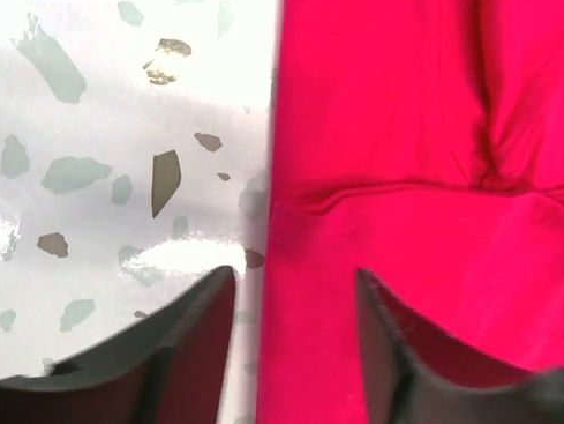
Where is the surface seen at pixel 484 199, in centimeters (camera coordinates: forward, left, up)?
(22.7, -10.6, 0.7)

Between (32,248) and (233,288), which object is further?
(32,248)

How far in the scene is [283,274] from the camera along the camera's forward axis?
206 millimetres

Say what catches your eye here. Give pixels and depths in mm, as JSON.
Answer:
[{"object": "red shirt", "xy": [440, 94], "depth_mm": 207}]

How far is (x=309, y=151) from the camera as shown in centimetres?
19.4

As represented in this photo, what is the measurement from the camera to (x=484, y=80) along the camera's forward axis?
21.0 centimetres

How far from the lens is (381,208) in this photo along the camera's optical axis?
0.212m

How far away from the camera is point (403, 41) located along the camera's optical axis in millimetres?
195

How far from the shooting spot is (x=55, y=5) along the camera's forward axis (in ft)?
0.496

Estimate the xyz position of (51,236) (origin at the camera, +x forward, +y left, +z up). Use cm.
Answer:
(17.1, 8.4, -0.9)

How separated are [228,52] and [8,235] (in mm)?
103

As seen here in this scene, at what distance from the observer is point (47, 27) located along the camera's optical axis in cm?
15.2

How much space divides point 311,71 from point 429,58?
59 mm

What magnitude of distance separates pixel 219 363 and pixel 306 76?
0.117 meters

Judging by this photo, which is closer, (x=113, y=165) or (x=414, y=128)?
(x=113, y=165)

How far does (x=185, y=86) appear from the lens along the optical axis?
17.3cm

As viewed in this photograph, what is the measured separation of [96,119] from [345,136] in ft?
0.329
